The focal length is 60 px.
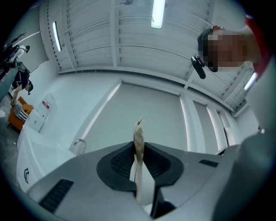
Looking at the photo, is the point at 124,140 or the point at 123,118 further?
the point at 123,118

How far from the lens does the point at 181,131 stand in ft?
3.15

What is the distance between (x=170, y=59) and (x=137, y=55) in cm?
79.0

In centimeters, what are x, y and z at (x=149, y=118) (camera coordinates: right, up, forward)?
(17.6, -14.3, 104.9)

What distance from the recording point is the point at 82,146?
2.191ft

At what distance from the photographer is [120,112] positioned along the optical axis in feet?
3.52

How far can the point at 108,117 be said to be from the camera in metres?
0.98

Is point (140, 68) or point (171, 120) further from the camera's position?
point (140, 68)

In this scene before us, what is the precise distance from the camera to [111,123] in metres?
0.93

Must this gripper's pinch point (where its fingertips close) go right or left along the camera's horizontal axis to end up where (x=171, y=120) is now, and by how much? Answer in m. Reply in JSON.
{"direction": "right", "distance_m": 0.594}

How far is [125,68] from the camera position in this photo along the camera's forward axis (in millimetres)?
1451

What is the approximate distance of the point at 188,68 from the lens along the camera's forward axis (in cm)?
120.9

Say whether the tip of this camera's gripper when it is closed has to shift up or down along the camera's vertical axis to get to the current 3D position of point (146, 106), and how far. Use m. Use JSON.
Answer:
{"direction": "up", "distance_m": 0.116}

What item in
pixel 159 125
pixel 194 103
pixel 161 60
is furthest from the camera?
pixel 194 103

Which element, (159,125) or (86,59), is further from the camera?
(86,59)

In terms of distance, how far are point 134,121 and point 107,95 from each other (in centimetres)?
70.7

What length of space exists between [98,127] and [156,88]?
147.3 cm

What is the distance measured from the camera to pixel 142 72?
56.94 inches

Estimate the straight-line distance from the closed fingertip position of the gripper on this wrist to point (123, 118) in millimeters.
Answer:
930

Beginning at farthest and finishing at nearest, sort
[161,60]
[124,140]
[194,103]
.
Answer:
[194,103]
[161,60]
[124,140]

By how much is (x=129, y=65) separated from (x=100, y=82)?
0.90m

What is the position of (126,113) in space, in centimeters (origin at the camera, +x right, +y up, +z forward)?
(-20.1, -5.9, 106.4)

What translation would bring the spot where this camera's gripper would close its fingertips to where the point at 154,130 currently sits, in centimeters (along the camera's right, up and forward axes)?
(23.2, -25.4, 83.0)

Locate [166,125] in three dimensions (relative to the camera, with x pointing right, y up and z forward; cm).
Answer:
(46.4, -24.5, 101.6)

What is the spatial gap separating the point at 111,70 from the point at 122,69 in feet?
1.56

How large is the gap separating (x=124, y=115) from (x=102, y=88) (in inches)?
28.55

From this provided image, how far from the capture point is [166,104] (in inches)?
51.23
